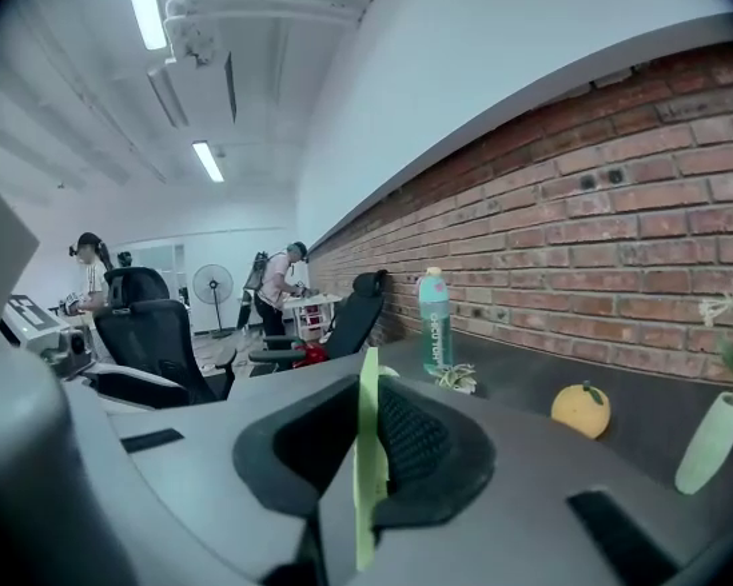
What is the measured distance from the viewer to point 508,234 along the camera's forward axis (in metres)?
0.53

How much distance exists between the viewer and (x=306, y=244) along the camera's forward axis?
3187 millimetres

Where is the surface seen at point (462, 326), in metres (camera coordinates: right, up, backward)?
(0.382, -0.137, -0.756)

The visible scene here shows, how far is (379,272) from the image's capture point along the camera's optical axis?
112.6cm

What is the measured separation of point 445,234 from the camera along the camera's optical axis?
0.77 metres

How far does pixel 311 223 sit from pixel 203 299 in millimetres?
3059

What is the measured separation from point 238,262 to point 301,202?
1.95 meters

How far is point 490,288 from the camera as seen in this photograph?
0.62 metres

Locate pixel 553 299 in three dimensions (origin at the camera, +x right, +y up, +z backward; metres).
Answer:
(0.508, -0.027, -0.431)

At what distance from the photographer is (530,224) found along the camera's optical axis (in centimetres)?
45.4

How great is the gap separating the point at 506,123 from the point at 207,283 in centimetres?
490.9

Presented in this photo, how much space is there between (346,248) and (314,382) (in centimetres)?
150.1

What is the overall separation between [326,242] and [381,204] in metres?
1.48

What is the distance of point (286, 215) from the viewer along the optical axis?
4081 mm

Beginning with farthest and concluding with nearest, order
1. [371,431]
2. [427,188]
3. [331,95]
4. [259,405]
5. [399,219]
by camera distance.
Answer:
[331,95], [399,219], [427,188], [259,405], [371,431]

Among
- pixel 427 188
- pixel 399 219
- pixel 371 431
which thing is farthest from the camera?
pixel 399 219

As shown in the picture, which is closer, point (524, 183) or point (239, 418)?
point (239, 418)

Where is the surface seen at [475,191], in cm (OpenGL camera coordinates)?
(37.9, 34.7, -59.3)

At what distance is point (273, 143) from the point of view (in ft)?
8.36

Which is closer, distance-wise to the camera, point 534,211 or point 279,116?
point 534,211

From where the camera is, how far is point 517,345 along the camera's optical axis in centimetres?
54.7

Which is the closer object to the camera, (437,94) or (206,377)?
(437,94)

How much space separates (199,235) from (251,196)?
1389 mm
